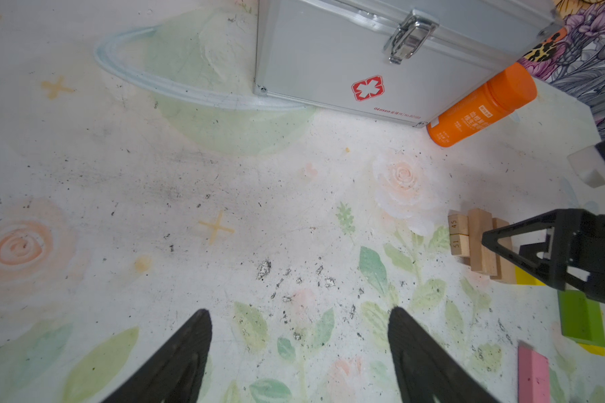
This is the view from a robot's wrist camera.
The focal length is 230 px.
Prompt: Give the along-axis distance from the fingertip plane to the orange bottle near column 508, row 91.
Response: 21.0 cm.

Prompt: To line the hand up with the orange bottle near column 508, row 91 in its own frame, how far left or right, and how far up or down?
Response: 23.4 cm to the right, 7.0 cm up.

